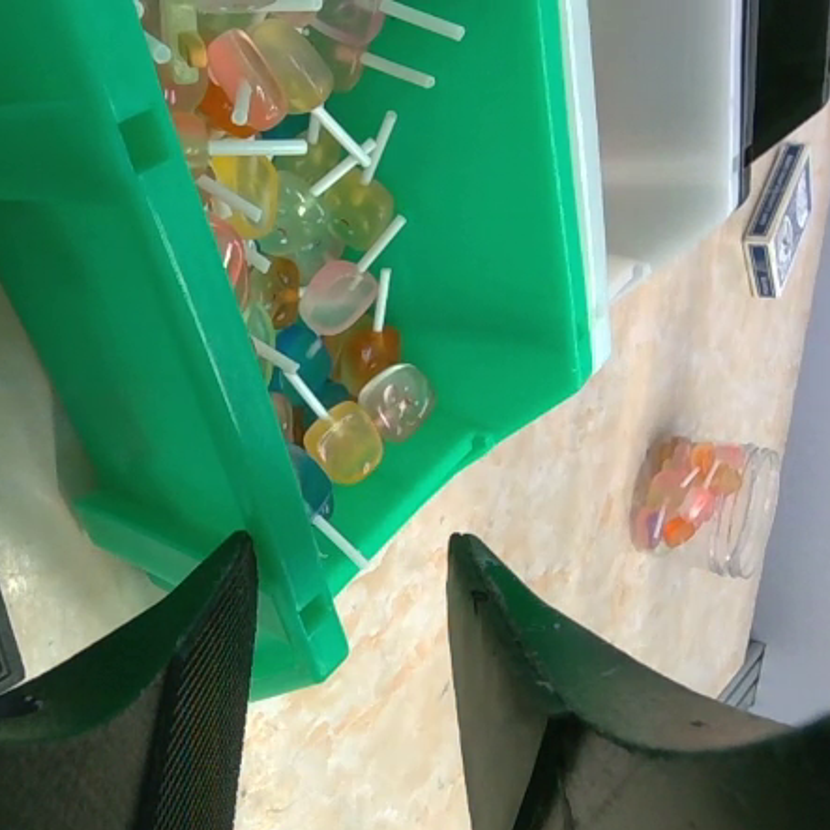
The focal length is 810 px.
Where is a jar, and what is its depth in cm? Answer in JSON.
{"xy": [701, 510], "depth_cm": 48.7}
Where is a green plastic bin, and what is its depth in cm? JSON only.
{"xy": [34, 139], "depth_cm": 11.4}
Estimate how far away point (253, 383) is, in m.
0.13
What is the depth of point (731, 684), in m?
0.83
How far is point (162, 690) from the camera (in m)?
0.08
